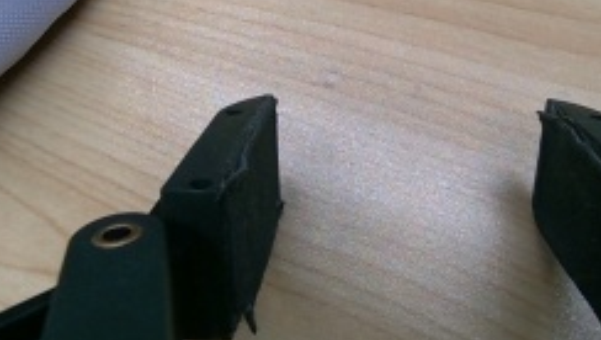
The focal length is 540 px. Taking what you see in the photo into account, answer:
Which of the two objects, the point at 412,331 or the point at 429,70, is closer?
the point at 412,331

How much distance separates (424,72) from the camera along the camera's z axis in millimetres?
120

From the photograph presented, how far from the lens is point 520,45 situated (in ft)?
0.394

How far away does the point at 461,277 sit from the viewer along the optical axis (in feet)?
0.330

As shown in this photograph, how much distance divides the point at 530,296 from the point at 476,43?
0.059 meters

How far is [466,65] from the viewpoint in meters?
0.119

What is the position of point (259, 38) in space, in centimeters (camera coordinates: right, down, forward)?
(-0.9, -3.2, 12.9)

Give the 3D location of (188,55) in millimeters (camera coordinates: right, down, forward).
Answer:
(-26, -27, 128)

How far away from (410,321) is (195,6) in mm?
90

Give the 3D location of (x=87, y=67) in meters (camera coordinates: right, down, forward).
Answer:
(-0.049, -0.024, 0.130)

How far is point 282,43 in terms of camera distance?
0.127 meters

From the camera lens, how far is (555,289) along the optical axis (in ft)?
0.320

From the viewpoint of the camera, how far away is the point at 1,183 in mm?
120

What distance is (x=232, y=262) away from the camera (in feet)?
0.232

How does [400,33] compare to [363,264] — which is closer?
[363,264]

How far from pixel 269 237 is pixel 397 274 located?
0.027 m

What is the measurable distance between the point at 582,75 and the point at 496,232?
45 mm

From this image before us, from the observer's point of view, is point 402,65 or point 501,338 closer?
point 501,338

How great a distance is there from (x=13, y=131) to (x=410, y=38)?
0.091 metres

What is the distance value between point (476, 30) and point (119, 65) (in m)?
0.085

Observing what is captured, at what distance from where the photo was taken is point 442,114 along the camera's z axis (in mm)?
115
